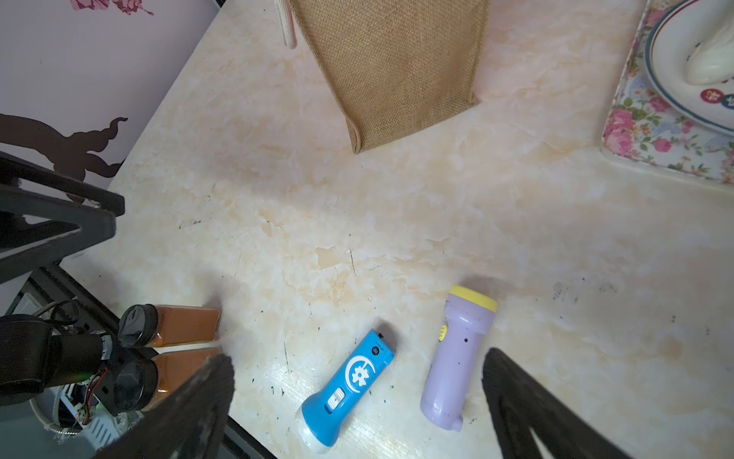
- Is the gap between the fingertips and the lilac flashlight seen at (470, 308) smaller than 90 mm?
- no
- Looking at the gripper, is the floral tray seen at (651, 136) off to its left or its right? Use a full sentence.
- For alignment with the floral tray seen at (651, 136), the direction of travel is right.
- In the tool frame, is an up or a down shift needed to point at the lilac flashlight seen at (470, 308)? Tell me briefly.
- You'd move down.
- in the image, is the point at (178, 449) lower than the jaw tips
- Yes.
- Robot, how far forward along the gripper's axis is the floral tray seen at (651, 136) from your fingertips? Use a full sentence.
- The along-axis distance from the fingertips to the floral tray seen at (651, 136) works out to 235 mm.
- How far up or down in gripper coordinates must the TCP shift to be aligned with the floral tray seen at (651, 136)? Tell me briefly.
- Move the gripper 38 mm up.
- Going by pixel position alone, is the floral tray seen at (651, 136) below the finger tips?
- No.
